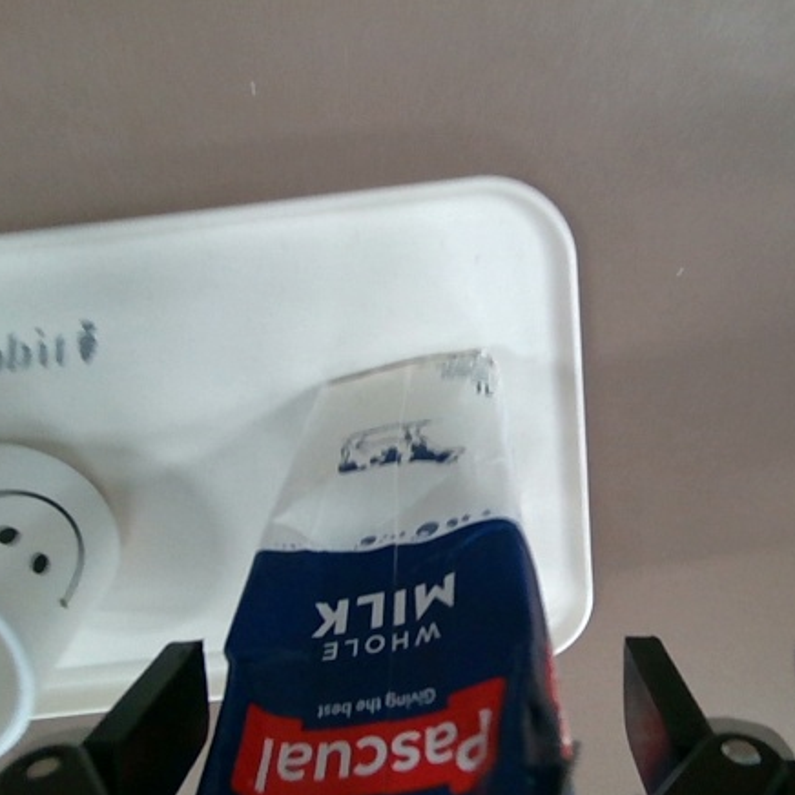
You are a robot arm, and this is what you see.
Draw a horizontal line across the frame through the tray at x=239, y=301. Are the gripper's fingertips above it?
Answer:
No.
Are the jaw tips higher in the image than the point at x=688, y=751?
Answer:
Yes.
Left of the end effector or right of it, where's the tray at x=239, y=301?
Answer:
My answer: left.
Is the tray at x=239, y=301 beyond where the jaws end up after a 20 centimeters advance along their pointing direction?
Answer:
no
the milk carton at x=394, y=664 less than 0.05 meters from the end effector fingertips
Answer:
yes
